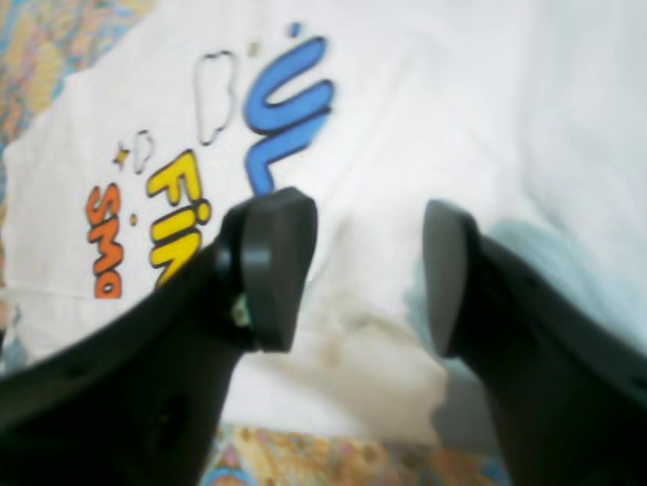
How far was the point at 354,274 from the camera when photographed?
19.6 centimetres

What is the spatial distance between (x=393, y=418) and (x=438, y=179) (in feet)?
0.386

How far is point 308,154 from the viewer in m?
0.217

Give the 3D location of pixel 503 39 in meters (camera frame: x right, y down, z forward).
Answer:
(0.078, -0.088, 0.153)

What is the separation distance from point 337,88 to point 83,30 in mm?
368

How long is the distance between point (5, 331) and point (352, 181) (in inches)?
21.95

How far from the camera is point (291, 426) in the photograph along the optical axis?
0.217 meters

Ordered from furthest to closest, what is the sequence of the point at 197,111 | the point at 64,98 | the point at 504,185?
the point at 64,98 > the point at 197,111 > the point at 504,185

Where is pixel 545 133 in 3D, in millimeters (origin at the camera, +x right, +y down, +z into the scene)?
(91, -44, 143)

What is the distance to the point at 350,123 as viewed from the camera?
0.659ft

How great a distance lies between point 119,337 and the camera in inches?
2.60

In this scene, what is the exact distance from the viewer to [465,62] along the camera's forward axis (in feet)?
0.535

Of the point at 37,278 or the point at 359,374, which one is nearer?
the point at 359,374

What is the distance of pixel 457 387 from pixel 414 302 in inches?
1.64

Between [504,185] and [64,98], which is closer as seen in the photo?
[504,185]

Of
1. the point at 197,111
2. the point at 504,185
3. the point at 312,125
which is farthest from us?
the point at 197,111

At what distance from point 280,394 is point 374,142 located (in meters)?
0.156

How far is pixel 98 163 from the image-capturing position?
381 millimetres

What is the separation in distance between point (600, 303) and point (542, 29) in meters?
0.113

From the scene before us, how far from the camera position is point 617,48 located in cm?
12.9

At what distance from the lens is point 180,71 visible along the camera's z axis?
0.302 m

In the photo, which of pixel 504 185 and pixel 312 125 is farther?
pixel 312 125

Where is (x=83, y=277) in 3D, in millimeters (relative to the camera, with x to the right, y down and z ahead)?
(-235, 34, 385)
